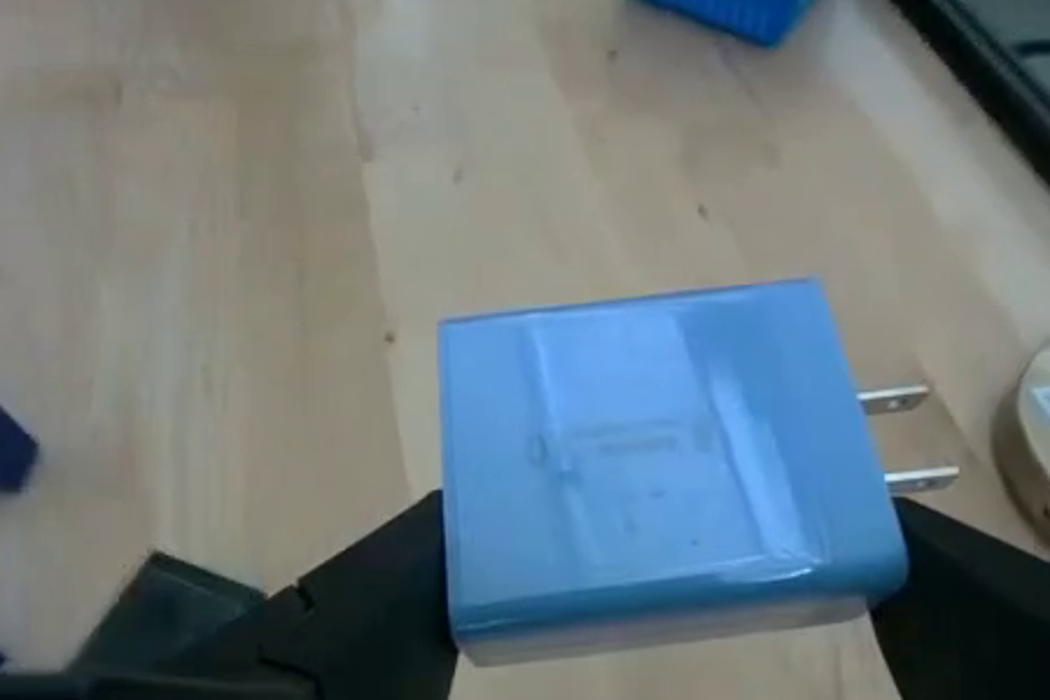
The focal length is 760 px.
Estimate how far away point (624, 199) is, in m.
0.307
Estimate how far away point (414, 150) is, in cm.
31.1
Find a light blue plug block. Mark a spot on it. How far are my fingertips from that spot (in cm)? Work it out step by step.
Where the fingertips would meet: at (662, 520), depth ≈ 10.9 cm
Light blue plug block: at (670, 514), depth ≈ 8.4 cm
Ahead = object depth − fingertip depth = 8.4 − 10.9 = -2.5 cm
Right of the fingertips ≈ -0.2 cm
Down from the fingertips ≈ -0.5 cm
Total distance = √(ahead² + right² + down²) = √((-2.5)² + (-0.2)² + (-0.5)²) = 2.6 cm
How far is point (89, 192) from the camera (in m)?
0.280
